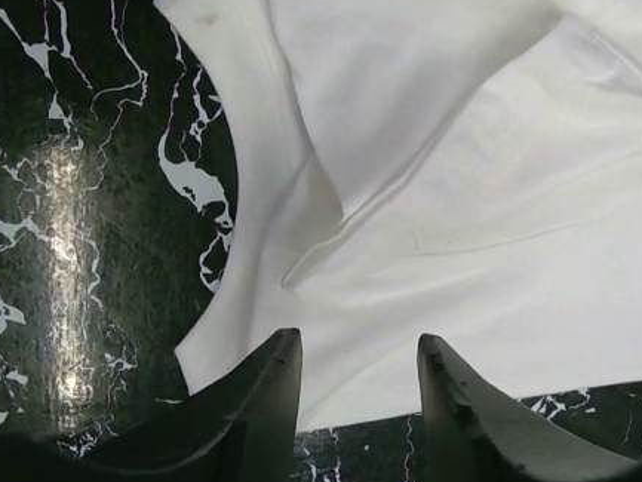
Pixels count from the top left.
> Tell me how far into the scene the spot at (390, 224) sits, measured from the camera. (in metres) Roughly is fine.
Roughly 0.26m
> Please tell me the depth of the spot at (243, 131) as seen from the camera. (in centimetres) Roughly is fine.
Roughly 24cm
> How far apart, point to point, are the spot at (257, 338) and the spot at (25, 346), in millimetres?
Roughly 91mm
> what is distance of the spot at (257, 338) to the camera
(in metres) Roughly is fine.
Roughly 0.26m
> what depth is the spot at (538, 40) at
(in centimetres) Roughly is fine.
Roughly 25cm
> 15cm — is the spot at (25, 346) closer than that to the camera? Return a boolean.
False
